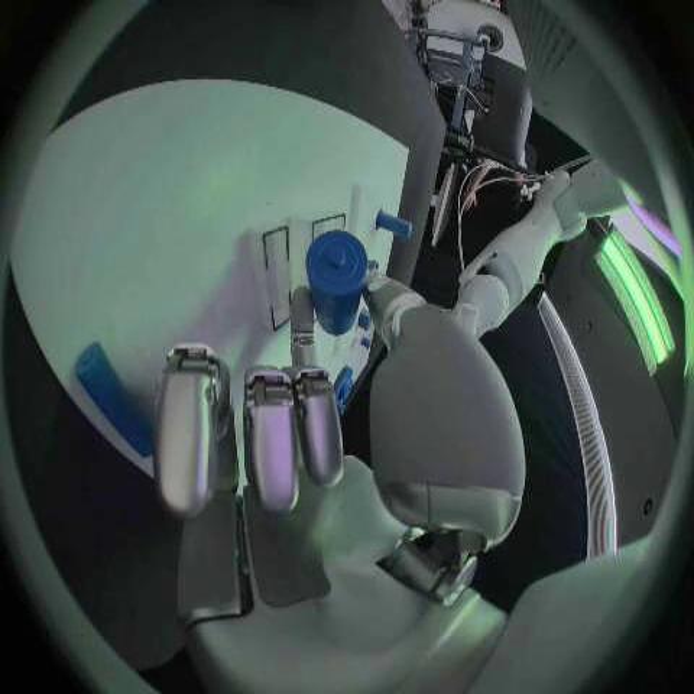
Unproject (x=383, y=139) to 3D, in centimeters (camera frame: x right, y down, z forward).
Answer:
(4.7, -18.8, 17.3)

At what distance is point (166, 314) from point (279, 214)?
0.080m

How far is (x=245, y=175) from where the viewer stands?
3.17 inches

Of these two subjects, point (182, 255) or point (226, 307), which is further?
point (226, 307)

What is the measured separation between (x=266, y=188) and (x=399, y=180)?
23.6 cm

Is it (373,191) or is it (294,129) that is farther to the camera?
(373,191)

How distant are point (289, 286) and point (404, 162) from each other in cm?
25.6

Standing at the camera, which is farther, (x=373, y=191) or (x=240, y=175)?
(x=373, y=191)

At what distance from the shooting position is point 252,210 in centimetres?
9.3

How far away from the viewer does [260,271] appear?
0.354ft

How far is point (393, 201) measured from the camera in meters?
0.256

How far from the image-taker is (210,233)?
0.256ft

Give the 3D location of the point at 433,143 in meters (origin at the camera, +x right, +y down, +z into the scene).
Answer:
(0.220, -0.395, 0.349)

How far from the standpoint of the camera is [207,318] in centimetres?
9.3

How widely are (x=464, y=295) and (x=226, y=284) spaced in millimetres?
355

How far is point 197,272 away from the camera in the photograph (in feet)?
0.261

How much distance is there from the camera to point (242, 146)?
0.072 m
